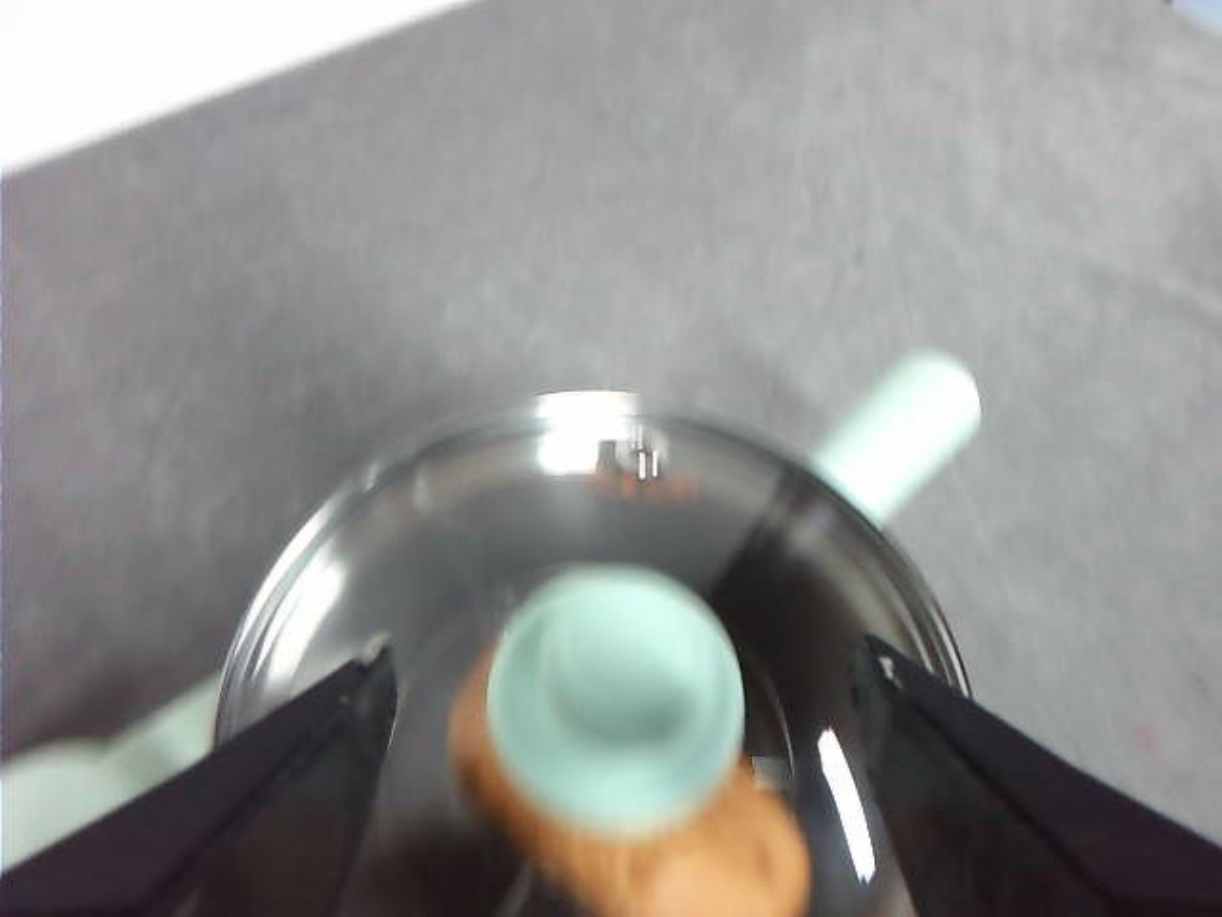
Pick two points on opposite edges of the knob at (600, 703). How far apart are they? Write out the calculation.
True size ≈ 4.8 cm
Edges: (485, 703), (743, 703)
Size in the image = 743 - 485 = 258 px
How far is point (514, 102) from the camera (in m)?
0.488
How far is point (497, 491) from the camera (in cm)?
21.1
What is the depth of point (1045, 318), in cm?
44.6
